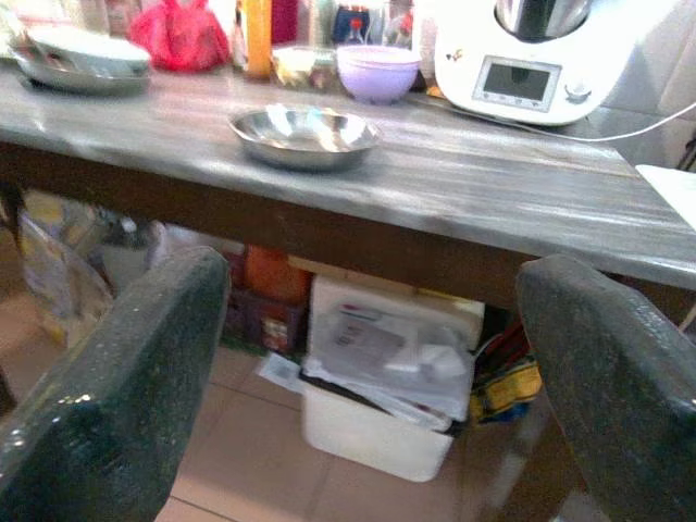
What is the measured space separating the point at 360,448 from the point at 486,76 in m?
0.752

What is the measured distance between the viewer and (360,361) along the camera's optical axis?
2.797ft

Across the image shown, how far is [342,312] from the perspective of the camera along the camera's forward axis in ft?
3.171

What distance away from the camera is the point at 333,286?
3.280ft

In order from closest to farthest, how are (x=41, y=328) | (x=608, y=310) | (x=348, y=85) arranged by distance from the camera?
(x=608, y=310)
(x=348, y=85)
(x=41, y=328)

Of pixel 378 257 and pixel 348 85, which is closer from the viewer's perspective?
pixel 378 257

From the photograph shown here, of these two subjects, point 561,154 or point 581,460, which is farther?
point 561,154

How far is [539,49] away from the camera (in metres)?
0.696

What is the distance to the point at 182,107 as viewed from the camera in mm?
594

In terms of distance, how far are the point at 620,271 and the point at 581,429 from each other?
1.101ft

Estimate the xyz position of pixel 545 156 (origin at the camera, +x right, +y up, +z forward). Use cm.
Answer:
(27.1, 13.3, 59.4)

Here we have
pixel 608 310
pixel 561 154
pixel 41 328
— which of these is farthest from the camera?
pixel 41 328

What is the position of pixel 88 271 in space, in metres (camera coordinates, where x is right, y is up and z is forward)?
(-0.596, -0.039, 1.021)

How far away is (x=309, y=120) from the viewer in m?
0.512

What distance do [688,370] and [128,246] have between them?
120.9cm

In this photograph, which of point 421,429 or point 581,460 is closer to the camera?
point 581,460

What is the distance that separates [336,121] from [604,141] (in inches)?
18.39

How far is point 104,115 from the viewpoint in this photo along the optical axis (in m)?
0.519

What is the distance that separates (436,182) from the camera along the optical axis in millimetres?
451

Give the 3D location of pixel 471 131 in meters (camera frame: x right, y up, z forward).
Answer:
(0.191, 0.187, 0.666)

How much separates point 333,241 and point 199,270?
1.127ft

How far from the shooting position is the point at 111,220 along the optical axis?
1.137 m

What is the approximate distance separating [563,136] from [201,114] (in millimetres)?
544
